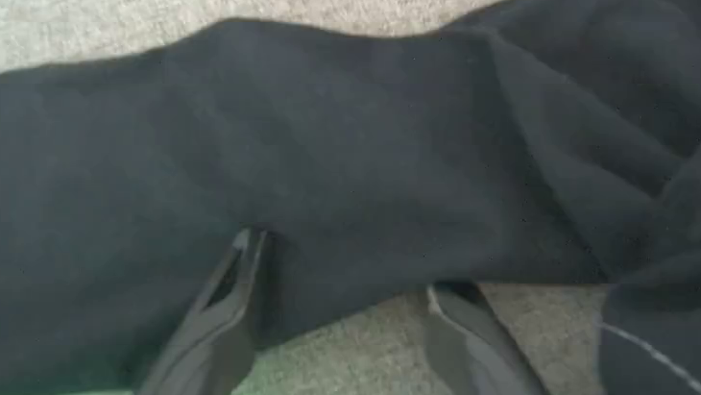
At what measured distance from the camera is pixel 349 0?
5.30 inches

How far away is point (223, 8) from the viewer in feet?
0.451

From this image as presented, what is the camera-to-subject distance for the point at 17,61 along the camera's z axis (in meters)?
0.138

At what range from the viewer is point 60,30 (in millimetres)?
140

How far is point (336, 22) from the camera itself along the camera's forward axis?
0.133 meters
